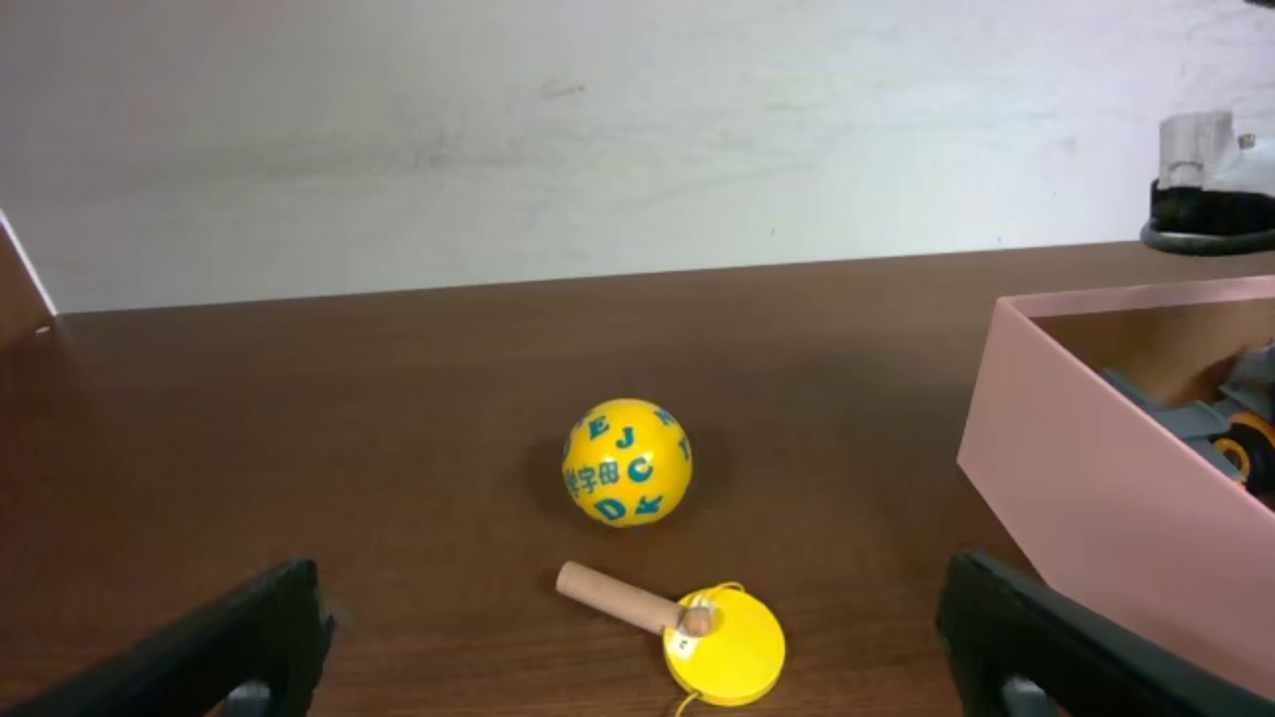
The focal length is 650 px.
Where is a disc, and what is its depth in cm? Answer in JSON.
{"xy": [728, 664], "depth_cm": 25.6}
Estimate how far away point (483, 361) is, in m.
0.50
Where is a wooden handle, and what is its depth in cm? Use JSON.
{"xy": [652, 614], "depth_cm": 27.5}
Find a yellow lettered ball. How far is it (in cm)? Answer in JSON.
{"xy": [626, 457], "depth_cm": 30.2}
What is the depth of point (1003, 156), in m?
0.59
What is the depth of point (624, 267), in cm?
63.0
